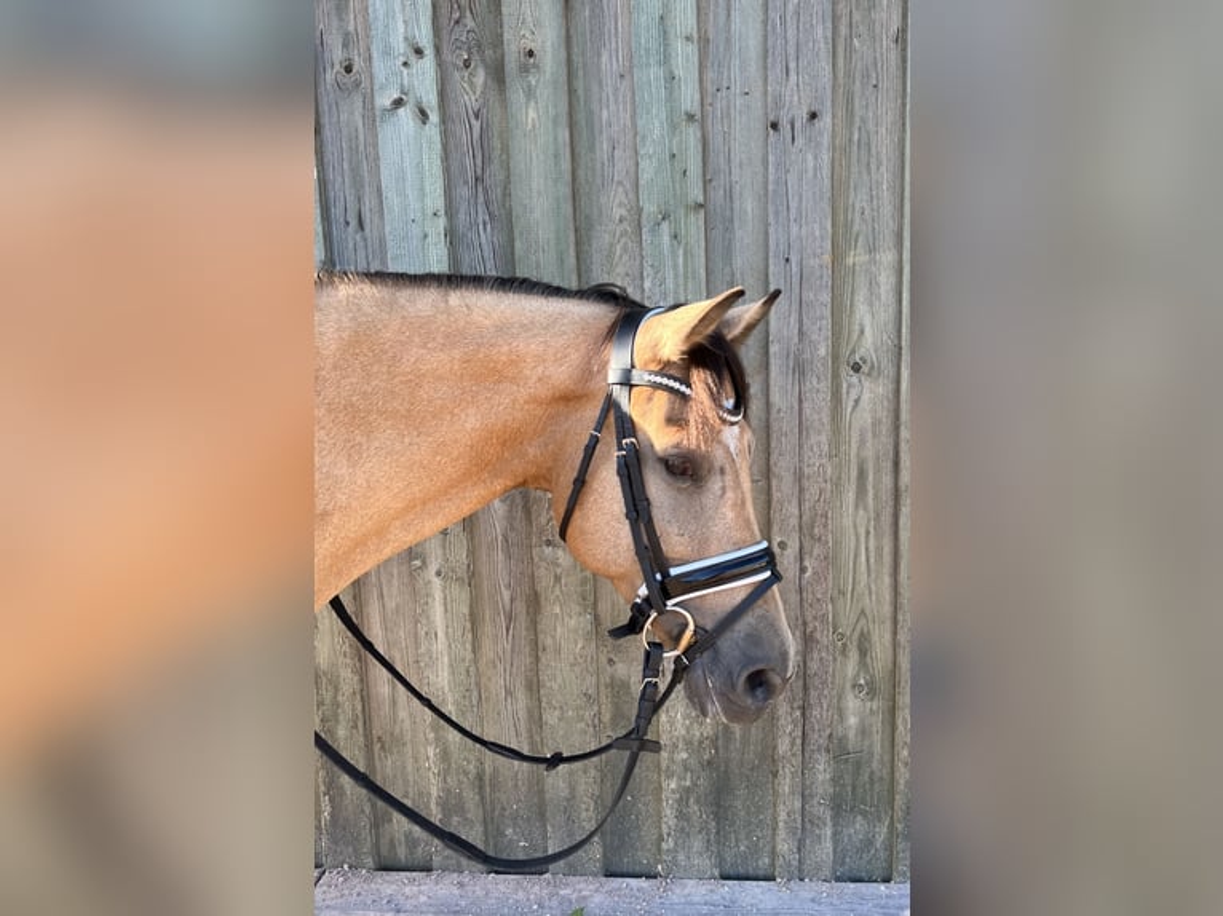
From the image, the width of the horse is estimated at 0.59m.
